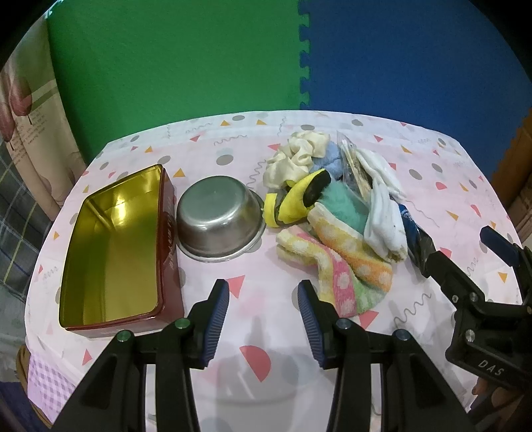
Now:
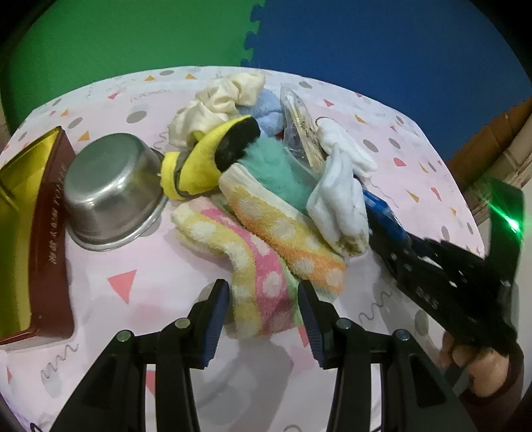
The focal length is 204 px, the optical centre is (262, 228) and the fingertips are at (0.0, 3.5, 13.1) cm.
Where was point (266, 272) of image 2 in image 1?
[340, 273]
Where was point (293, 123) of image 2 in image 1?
[348, 163]
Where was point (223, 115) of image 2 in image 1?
[305, 167]
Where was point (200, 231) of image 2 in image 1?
[298, 246]
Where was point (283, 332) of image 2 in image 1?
[350, 316]
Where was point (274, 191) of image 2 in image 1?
[343, 221]
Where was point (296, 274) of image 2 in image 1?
[358, 276]
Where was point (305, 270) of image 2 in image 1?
[364, 273]
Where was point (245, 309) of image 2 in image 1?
[327, 297]
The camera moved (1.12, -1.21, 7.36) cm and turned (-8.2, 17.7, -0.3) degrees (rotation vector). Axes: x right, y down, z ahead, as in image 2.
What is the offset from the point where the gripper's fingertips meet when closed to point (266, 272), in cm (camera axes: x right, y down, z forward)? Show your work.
Match in image 1: (340, 273)
Lens distortion: too large to triangulate
Depth ≈ 12.2 cm
Right of the camera = (x - centre x) × depth / focal length = (266 - 262) × 12.2 / 204 = 0.2 cm
Down from the camera = (y - centre y) × depth / focal length = (272 - 228) × 12.2 / 204 = 2.6 cm
Offset = (right, down, depth) - fingertips = (0.2, 2.6, 12.2) - (0.0, 3.5, 13.1) = (0.2, -0.9, -0.9) cm
Between the fingers? maybe
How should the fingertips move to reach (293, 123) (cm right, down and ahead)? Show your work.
Match in image 1: (348, 163)
Lens distortion: too large to triangulate
Depth ≈ 19.1 cm
Right of the camera ≈ 3.2 cm
Down from the camera ≈ -11.0 cm
Offset = (right, down, depth) - fingertips = (3.2, -11.0, 19.1) - (0.0, 3.5, 13.1) = (3.2, -14.5, 6.0) cm
Between the fingers? no
